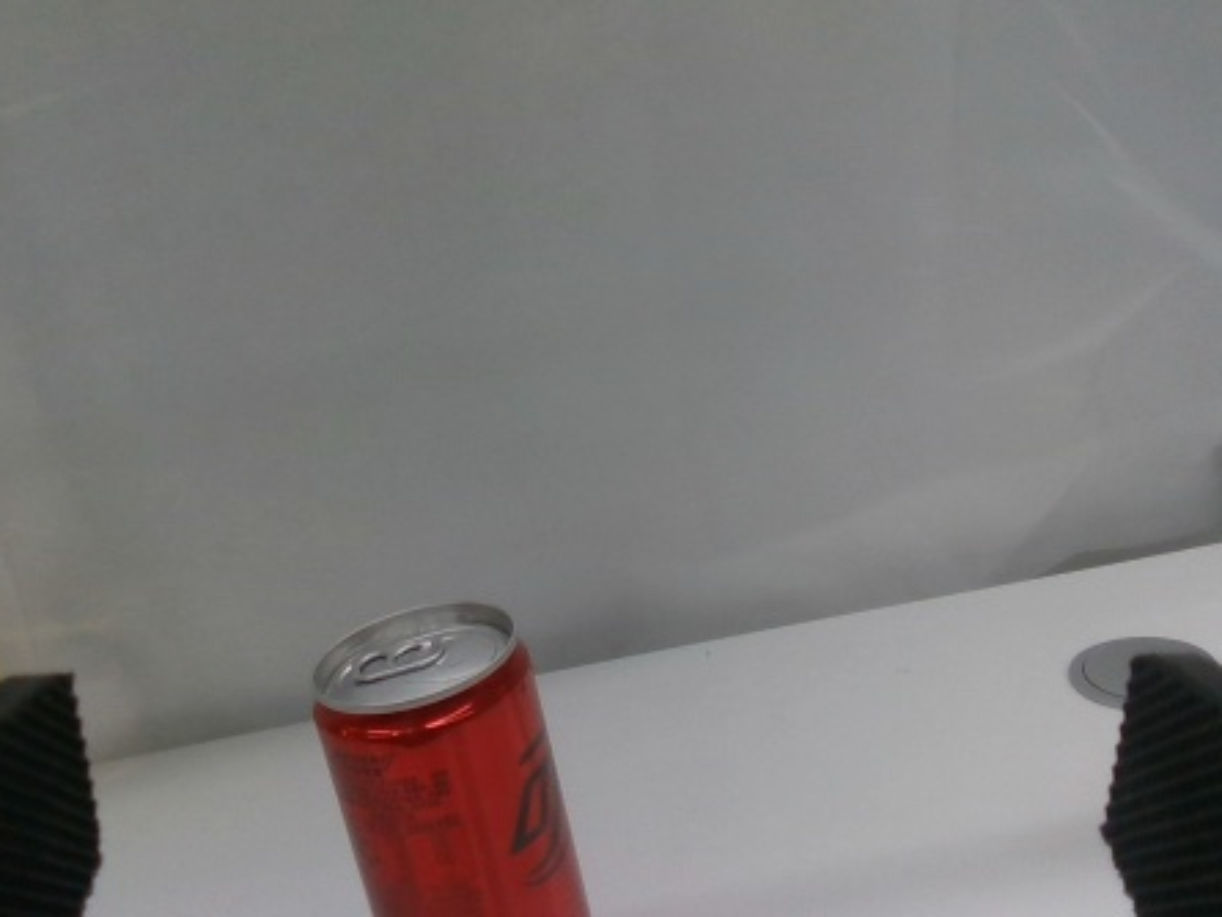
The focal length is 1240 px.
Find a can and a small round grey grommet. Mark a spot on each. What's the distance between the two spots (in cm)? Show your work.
Can: at (427, 687), depth ≈ 30.0 cm
Small round grey grommet: at (1102, 660), depth ≈ 52.9 cm
Difference across the image ≈ 26.7 cm
Depth difference = 52.9 − 30.0 = 22.9 cm
Distance = √(difference across the image² + depth difference²) = √(26.7² + 22.9²) = 35.2 cm
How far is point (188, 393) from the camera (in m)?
0.59
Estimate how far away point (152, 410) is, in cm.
59.1
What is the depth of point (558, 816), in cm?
32.3
